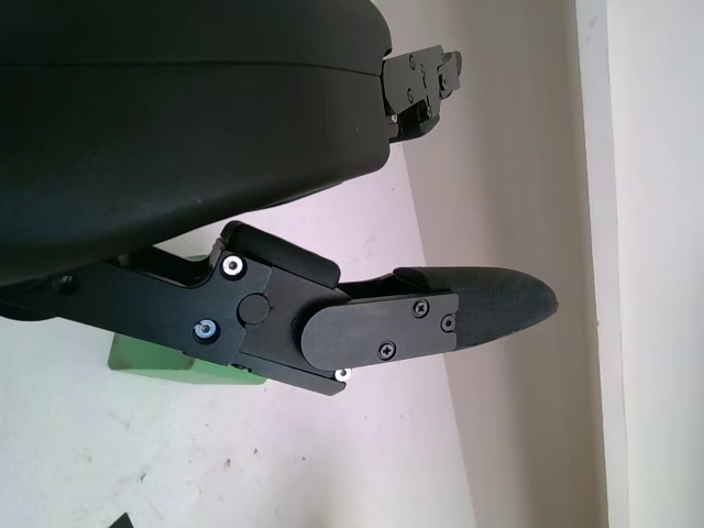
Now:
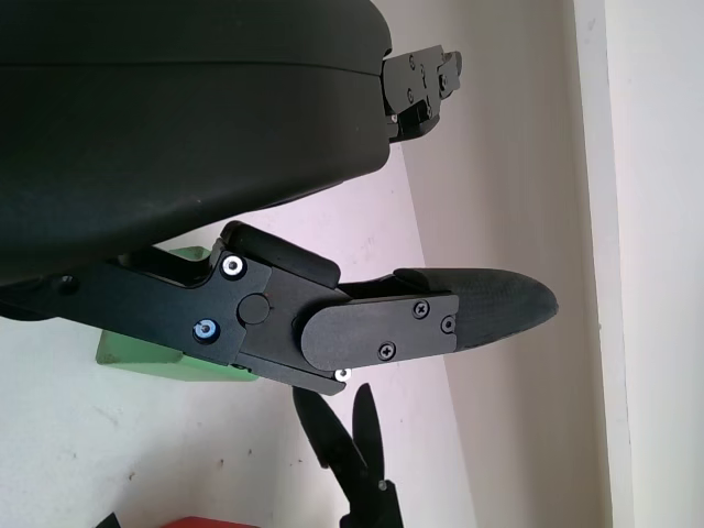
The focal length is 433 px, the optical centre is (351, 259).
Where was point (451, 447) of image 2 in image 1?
[450, 443]
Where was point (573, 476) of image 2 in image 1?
[570, 472]
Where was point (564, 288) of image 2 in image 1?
[563, 287]
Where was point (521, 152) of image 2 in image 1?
[521, 151]
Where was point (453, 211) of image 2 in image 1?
[453, 210]
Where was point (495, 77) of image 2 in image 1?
[496, 77]
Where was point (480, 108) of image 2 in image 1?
[480, 107]
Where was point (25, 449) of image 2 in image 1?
[43, 453]
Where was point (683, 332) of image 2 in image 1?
[680, 331]
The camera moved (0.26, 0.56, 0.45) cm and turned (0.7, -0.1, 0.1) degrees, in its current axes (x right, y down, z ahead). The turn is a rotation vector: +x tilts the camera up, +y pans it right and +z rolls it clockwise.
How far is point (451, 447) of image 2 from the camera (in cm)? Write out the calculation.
Match in image 1: (450, 443)
Lens distortion: small
With the camera's turn undone = (450, 443) rotated by (-0.7, 0.1, -0.1) degrees = (452, 449)
Disparity in y = 449 - 447 = 2 px, too small to triangulate
Depth ≈ 54.1 cm
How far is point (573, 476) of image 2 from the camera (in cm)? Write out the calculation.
Match in image 1: (570, 472)
Lens distortion: small
With the camera's turn undone = (570, 472) rotated by (-0.7, 0.1, -0.1) degrees = (573, 478)
Disparity in y = 478 - 476 = 2 px, too small to triangulate
Depth ≈ 65.2 cm
